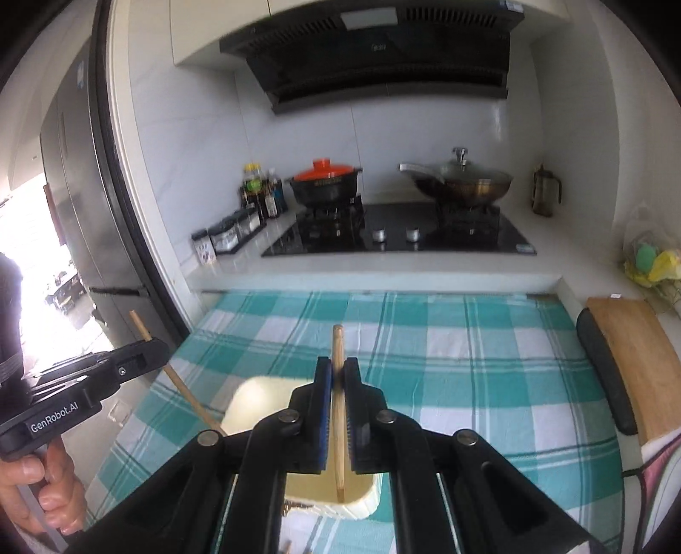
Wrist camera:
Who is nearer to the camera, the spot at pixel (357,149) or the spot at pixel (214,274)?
Pretty sure it's the spot at pixel (214,274).
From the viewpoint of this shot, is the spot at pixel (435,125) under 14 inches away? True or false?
false
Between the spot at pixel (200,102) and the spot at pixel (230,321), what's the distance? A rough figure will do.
My estimate is 32 inches.
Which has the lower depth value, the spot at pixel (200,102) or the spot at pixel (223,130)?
It's the spot at pixel (200,102).
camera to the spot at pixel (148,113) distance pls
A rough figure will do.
The depth is 19 inches.
